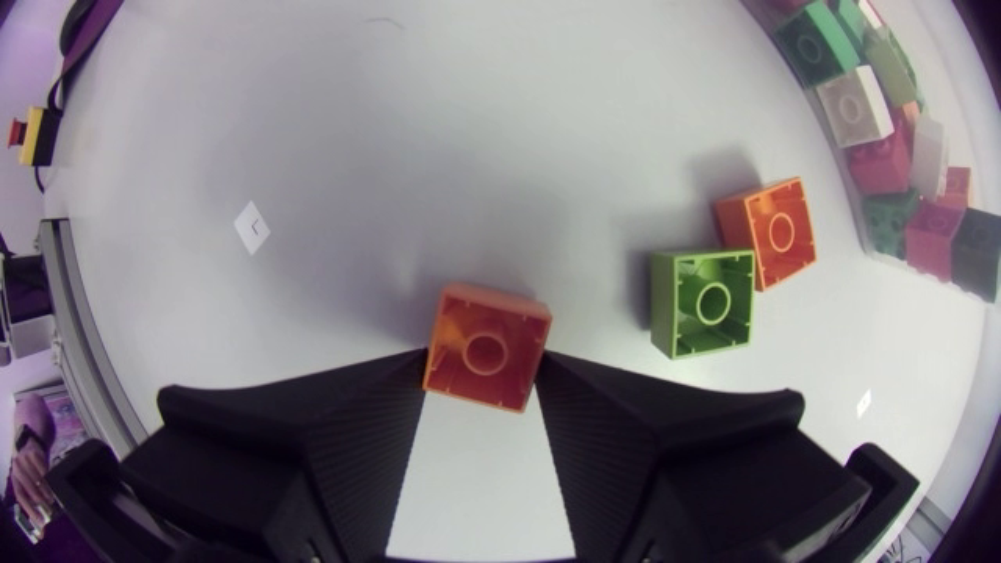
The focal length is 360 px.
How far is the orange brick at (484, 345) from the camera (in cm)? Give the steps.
Actual span ≈ 3.2 cm
Edge pixels: (433, 333), (539, 359)
Apparent span = √((539 - 433)² + (359 - 333)²) = 109 px
Depth = focal length · actual span / apparent span = 360 · 3.2 / 109 = 10.6 cm
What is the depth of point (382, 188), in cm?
11.9
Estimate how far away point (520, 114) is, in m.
0.11
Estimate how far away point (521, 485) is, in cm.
12.6
